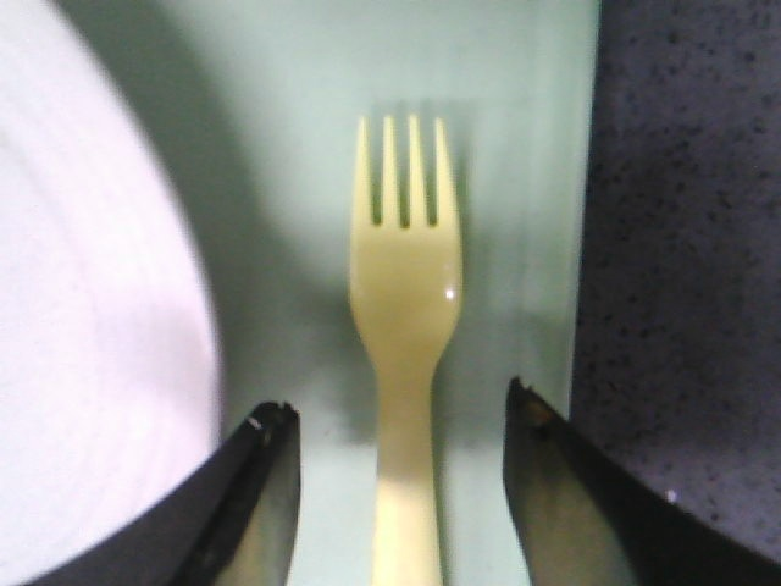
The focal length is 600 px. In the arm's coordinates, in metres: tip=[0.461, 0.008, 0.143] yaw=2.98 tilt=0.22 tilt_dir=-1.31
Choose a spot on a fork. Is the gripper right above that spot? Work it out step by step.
Fork: pixel (404, 366)
Going straight down, the gripper lands at: (410, 397)
Gap right in the picture ≈ -0.001 m
Gap up in the picture ≈ 0.008 m
Picture right, in the arm's axes = (cos(yaw), sin(yaw)) = (cos(2.98), sin(2.98)) = (-0.987, 0.161)
Picture up, in the arm's axes = (-sin(yaw), cos(yaw)) = (-0.161, -0.987)
Move = gap right × picture right + gap up × picture up = -0.001 × (-0.987, 0.161) + 0.008 × (-0.161, -0.987) = (0.000, -0.008) m
New position = tip + move = (0.461, 0.008) + (0.000, -0.008) = (0.461, 0.000) m
Distance to move = √(0.000² + (-0.008)²) = 0.008 m
Lined up (within 0.02 m)? 0.008 < 0.02, so yes
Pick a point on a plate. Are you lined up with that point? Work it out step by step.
Plate: pixel (86, 318)
Going straight down, the gripper lands at: (410, 397)
Gap right in the picture ≈ -0.077 m
Gap up in the picture ≈ 0.020 m
Picture right, in the arm's axes = (cos(yaw), sin(yaw)) = (cos(2.98), sin(2.98)) = (-0.987, 0.161)
Picture up, in the arm's axes = (-sin(yaw), cos(yaw)) = (-0.161, -0.987)
Move = gap right × picture right + gap up × picture up = -0.077 × (-0.987, 0.161) + 0.020 × (-0.161, -0.987) = (0.073, -0.032) m
New position = tip + move = (0.461, 0.008) + (0.073, -0.032) = (0.534, -0.024) m
Distance to move = √(0.073² + (-0.032)²) = 0.080 m
Lined up (within 0.02 m)? 0.080 ≥ 0.02, so no
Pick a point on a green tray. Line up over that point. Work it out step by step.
Green tray: pixel (513, 183)
Going straight down, the gripper lands at: (410, 397)
Gap right in the picture ≈ 0.024 m
Gap up in the picture ≈ 0.050 m
Picture right, in the arm's axes = (cos(yaw), sin(yaw)) = (cos(2.98), sin(2.98)) = (-0.987, 0.161)
Picture up, in the arm's axes = (-sin(yaw), cos(yaw)) = (-0.161, -0.987)
Move = gap right × picture right + gap up × picture up = 0.024 × (-0.987, 0.161) + 0.050 × (-0.161, -0.987) = (-0.032, -0.045) m
New position = tip + move = (0.461, 0.008) + (-0.032, -0.045) = (0.429, -0.037) m
Distance to move = √((-0.032)² + (-0.045)²) = 0.055 m
Lined up to begin with (within 0.02 m)? 0.055 ≥ 0.02, so no
